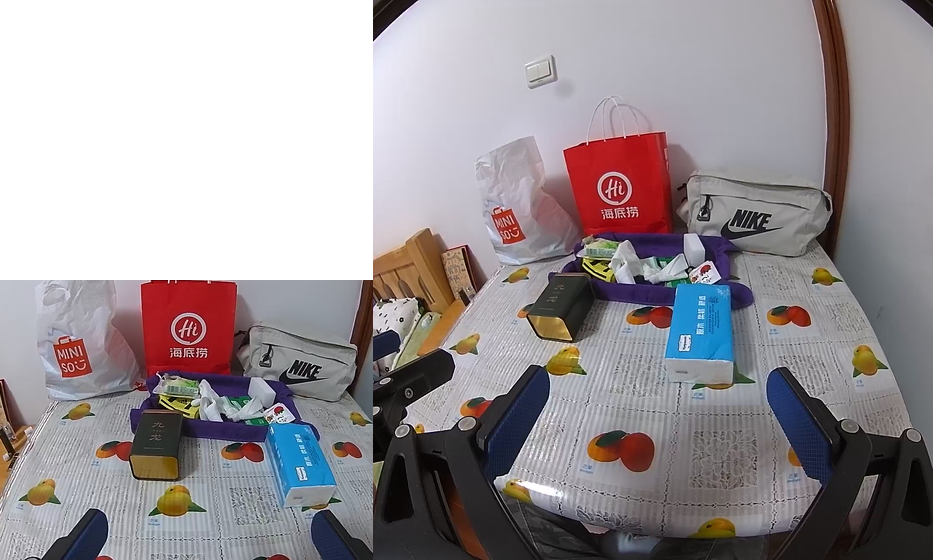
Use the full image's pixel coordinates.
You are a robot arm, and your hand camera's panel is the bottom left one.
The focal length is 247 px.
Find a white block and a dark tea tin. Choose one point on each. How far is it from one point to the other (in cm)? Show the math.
White block: pixel (260, 390), depth ≈ 57.1 cm
Dark tea tin: pixel (158, 448), depth ≈ 38.2 cm
Offset across the image ≈ 24.2 cm
Depth offset = 57.1 − 38.2 = 18.9 cm
Straight-line distance = √(offset across the image² + depth offset²) = √(24.2² + 18.9²) = 30.7 cm
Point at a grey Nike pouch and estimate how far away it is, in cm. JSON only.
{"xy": [298, 363], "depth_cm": 60.6}
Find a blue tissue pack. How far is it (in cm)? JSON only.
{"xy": [302, 467], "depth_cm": 37.5}
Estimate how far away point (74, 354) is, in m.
0.463
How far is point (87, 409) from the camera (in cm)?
54.6
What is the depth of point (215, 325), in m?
0.552
